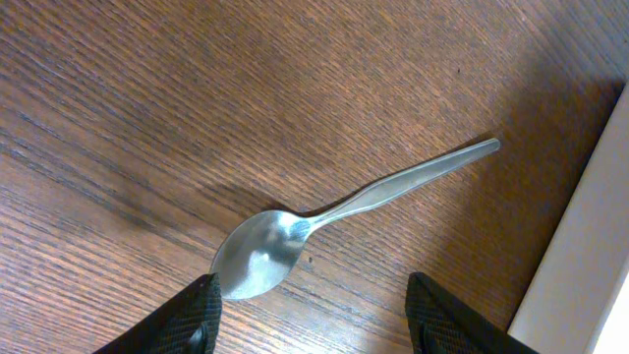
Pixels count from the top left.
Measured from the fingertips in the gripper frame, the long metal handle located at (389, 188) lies 0.03 metres to the right, 0.01 metres up and 0.05 metres forward.
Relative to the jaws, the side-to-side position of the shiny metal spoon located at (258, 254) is 0.02 metres to the left.
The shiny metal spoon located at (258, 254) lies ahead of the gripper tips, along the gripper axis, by 0.03 metres.
